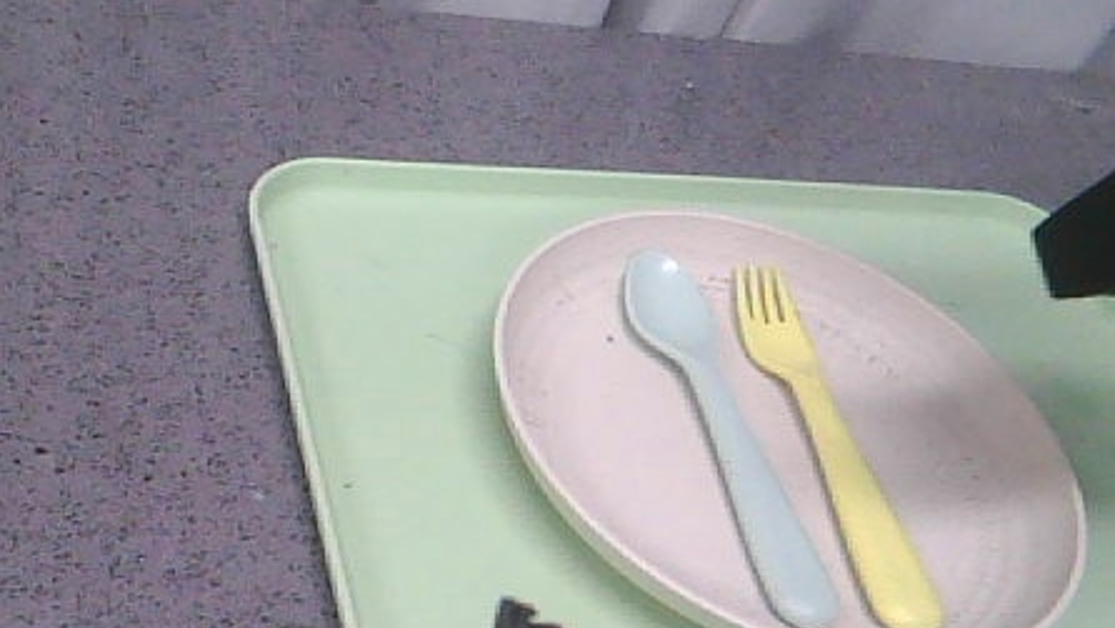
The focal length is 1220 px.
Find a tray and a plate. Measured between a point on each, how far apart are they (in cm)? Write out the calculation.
Tray: pixel (391, 258), depth ~ 44.9 cm
Plate: pixel (968, 464), depth ~ 43.1 cm
Gap in the image plane ~ 21.5 cm
Depth gap = 44.9 - 43.1 = 1.8 cm
Straight-line distance = sqrt(gap in the image plane**2 + depth gap**2) = sqrt(21.5**2 + 1.8**2) = 21.6 cm
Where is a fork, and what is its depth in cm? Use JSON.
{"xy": [896, 584], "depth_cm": 38.3}
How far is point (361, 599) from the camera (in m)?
0.342
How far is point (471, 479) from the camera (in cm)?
38.3
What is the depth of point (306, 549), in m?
0.352
